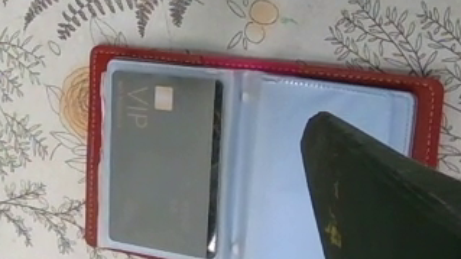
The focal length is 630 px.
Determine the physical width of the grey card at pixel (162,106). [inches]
2.1

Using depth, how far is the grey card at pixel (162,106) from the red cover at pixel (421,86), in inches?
4.4

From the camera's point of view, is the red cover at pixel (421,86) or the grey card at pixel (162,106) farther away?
grey card

